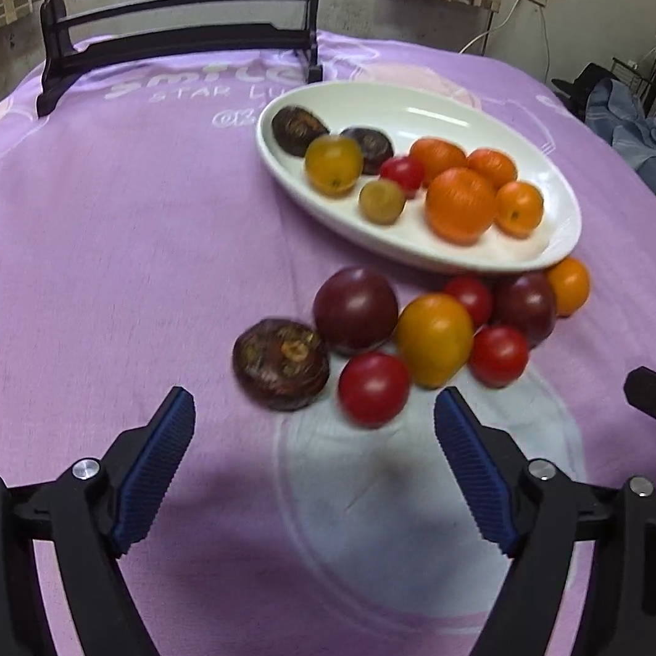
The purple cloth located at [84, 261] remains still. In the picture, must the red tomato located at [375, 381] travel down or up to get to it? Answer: up
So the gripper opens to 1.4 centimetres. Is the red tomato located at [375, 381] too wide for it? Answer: yes
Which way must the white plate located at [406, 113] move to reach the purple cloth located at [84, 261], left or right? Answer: left
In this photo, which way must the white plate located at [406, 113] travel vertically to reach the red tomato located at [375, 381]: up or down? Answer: down
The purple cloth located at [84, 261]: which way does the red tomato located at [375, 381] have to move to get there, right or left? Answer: left
